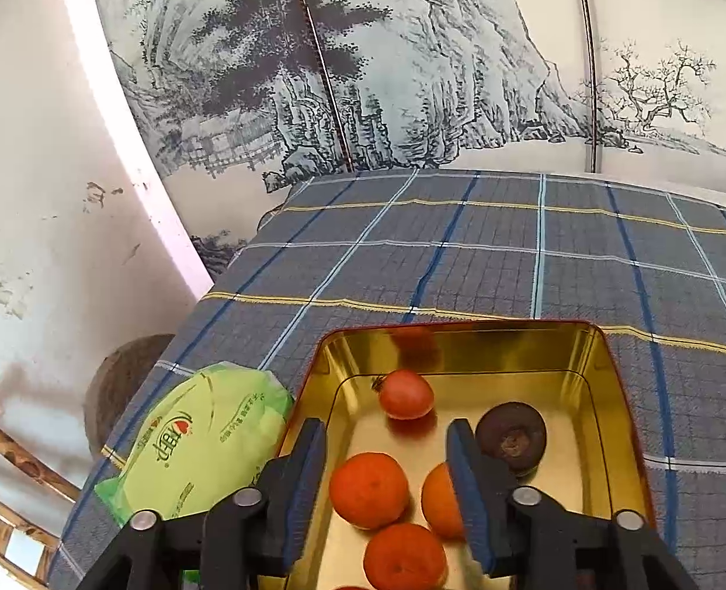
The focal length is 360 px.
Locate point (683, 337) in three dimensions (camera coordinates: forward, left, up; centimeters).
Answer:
(20.4, -25.7, -2.5)

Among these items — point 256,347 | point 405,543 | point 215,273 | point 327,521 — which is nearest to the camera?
point 405,543

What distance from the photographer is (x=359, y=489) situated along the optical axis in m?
0.157

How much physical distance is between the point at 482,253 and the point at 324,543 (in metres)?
0.296

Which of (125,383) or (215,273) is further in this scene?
(215,273)

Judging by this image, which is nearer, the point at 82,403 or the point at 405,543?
the point at 405,543

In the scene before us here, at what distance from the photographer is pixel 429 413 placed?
0.720 feet

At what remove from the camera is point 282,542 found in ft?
0.193

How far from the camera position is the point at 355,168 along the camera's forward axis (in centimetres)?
71.0

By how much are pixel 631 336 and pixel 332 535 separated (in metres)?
0.256

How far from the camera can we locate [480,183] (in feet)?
1.625

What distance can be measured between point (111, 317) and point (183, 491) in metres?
0.804

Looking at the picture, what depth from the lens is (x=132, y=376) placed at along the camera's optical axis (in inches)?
27.54

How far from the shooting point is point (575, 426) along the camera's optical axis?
0.599 ft

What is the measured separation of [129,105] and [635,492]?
1.051 meters

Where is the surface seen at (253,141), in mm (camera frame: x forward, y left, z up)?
(699, 235, 334)

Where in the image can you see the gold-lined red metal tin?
[589,377]

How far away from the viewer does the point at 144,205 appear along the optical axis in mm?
836
